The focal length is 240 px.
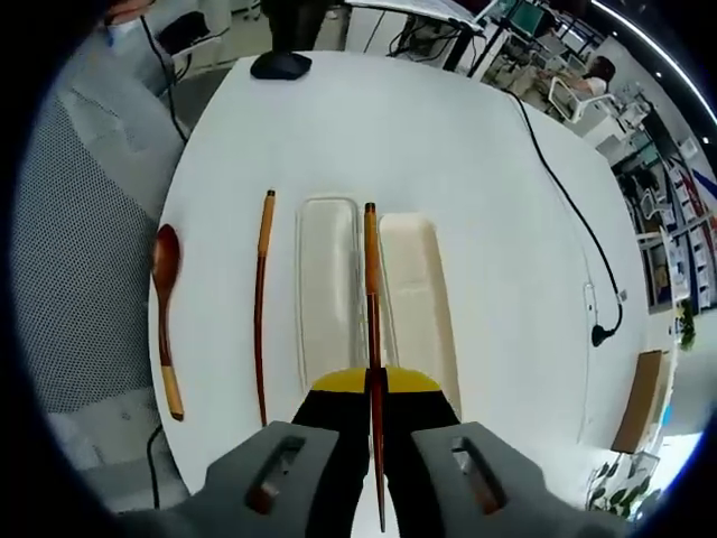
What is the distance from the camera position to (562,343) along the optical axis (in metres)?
0.230

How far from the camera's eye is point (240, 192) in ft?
0.666

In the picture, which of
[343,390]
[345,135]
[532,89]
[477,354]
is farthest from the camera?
[532,89]

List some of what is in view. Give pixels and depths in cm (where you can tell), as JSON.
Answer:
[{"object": "cream case tray", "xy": [422, 297], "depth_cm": 20.1}, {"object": "dark mouse", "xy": [280, 65]}, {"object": "wooden spoon", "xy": [166, 314]}, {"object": "brown box", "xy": [640, 404]}, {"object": "dark wooden chopstick", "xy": [370, 280], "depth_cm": 13.2}, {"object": "black cable", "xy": [604, 258]}]

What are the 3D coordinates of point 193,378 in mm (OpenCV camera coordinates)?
(-160, 105, 148)

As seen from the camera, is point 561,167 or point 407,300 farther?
point 561,167

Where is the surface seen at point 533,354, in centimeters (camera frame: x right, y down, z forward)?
(19.2, 11.0, 21.7)

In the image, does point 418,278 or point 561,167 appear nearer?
point 418,278

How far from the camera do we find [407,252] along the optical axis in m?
0.210

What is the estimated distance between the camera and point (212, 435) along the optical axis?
13.5 cm

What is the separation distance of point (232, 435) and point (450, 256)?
0.895ft

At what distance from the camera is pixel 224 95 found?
0.236 meters

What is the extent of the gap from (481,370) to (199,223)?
1.031 ft

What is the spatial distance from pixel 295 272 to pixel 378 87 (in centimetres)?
29.3

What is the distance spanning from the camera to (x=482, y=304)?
0.220m

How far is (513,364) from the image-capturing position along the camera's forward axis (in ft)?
0.685

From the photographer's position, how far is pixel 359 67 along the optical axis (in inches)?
11.65

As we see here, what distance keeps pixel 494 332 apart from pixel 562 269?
17.0 cm
